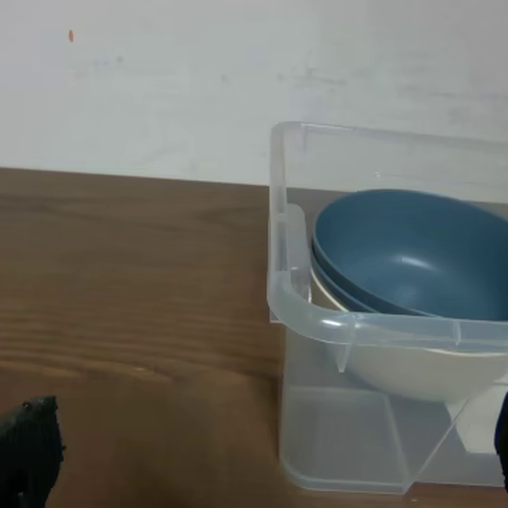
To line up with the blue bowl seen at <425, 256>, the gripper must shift right.
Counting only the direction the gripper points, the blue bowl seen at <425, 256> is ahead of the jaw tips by 26.6 cm.
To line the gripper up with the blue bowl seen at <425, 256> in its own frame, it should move 12.9 cm right and 9.4 cm down.
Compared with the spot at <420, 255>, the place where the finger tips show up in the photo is lower.
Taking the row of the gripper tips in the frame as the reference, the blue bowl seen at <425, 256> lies above it.
